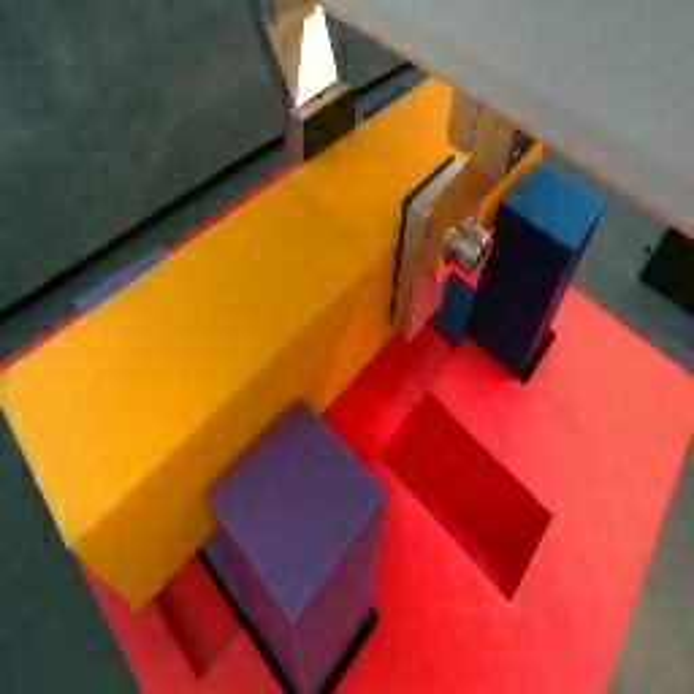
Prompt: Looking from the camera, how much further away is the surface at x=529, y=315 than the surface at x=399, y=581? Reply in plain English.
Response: The surface at x=529, y=315 is more remote from the camera than the surface at x=399, y=581 by 2.6 centimetres.

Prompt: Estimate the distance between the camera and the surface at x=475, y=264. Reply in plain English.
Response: The estimated depth of the surface at x=475, y=264 from the camera is 10.1 centimetres.

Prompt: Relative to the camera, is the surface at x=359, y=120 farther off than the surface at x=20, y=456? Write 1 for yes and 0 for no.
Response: 1

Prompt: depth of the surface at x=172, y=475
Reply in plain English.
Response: The range from the camera to the surface at x=172, y=475 is 8.4 centimetres.

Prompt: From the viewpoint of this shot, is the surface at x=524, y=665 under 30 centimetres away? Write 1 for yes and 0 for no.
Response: 1

